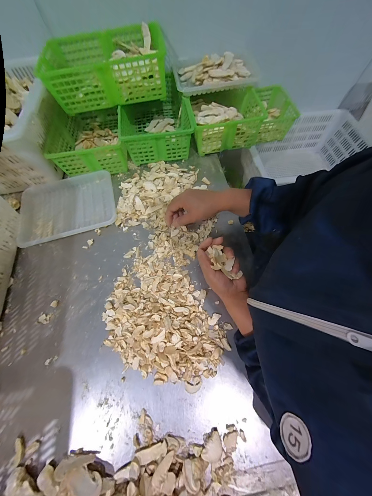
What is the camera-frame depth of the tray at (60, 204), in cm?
49.7
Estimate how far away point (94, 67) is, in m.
0.478
